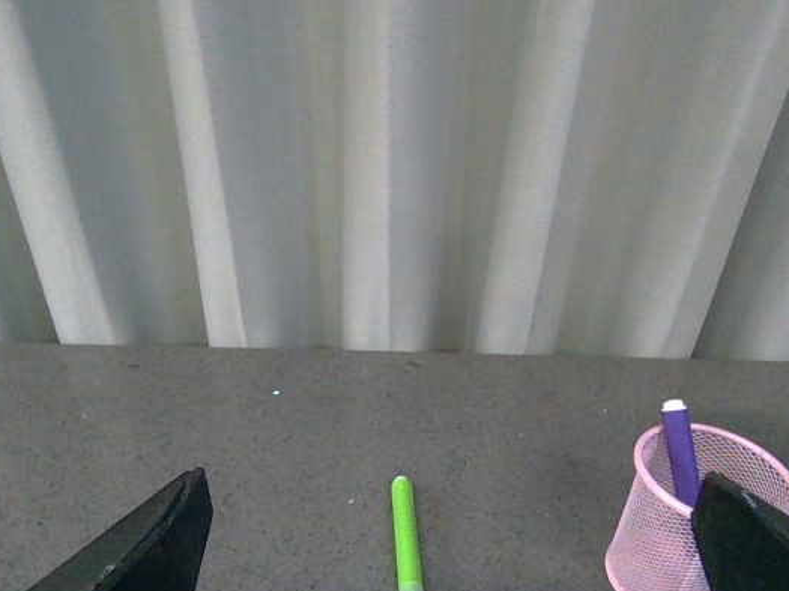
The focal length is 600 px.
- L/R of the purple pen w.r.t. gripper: Right
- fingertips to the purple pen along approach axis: 8.8 inches
